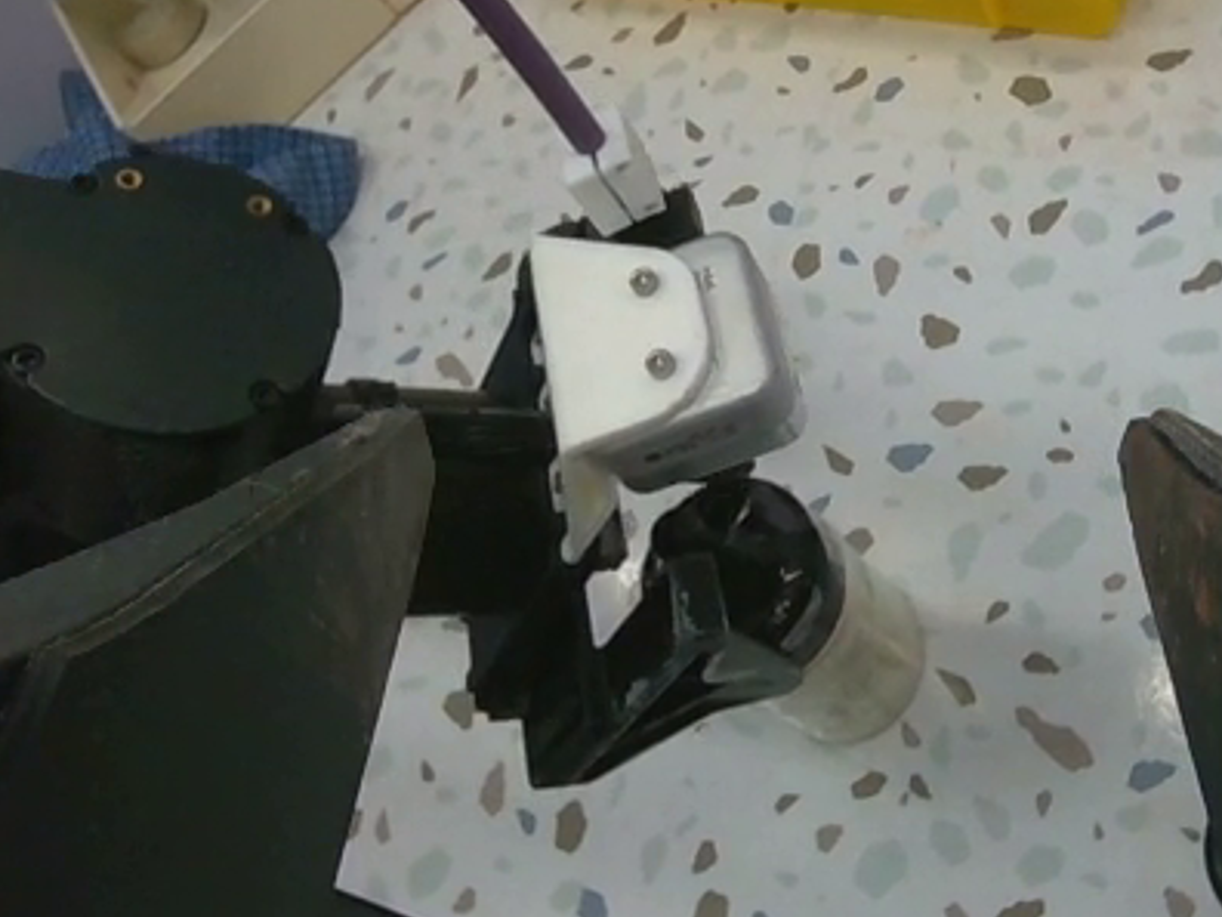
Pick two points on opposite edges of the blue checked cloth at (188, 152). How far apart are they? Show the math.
Real size ≈ 17.4 cm
Edge pixels: (69, 126), (355, 189)
Size in pixels = √((355 - 69)² + (189 - 126)²) = 293 px
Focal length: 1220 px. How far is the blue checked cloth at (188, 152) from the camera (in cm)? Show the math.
Distance from the camera = focal length × real size / size in pixels = 1220 × 17.4 / 293 = 72.5 cm
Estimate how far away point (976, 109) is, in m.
0.568
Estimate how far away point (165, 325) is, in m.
0.204
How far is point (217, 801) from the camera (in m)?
0.096
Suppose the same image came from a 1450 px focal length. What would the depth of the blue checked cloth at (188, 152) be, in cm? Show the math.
Distance from the camera = focal length × real size / size in pixels = 1450 × 17.4 / 293 = 86.1 cm
